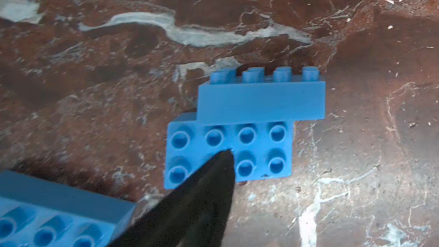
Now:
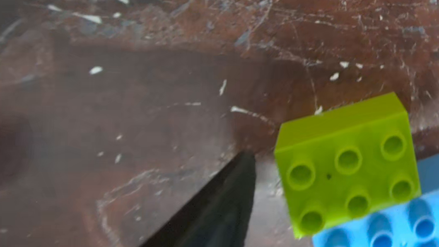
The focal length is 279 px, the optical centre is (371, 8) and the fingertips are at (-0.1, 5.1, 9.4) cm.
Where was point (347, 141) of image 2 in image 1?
out of view
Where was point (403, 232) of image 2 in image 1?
out of view
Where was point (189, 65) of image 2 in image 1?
[428, 27]
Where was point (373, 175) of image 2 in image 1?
out of view
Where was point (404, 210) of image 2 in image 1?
out of view
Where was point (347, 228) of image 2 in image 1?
out of view
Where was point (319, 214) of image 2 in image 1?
out of view
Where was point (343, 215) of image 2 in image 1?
out of view
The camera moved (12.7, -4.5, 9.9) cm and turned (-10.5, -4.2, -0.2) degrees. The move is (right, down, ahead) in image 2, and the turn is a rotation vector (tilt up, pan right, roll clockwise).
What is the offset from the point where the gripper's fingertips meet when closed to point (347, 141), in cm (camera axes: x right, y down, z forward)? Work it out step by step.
Same point in image 1: out of view, so can't triangulate
Estimated depth ~ 9.8 cm
Right of the camera ~ -0.8 cm
Down from the camera ~ 4.4 cm
Offset = (right, down, depth) - fingertips = (-0.8, 4.4, 9.8) - (-0.1, 5.1, 9.4) = (-0.7, -0.7, 0.4) cm
Is that point where the fingertips would close? maybe
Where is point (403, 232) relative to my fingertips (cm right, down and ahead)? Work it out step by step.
Same point in image 1: out of view, so can't triangulate
Estimated depth ~ 10.7 cm
Right of the camera ~ 1.2 cm
Down from the camera ~ 8.0 cm
Offset = (right, down, depth) - fingertips = (1.2, 8.0, 10.7) - (-0.1, 5.1, 9.4) = (1.3, 2.9, 1.3) cm
Is that point where the fingertips would close? no
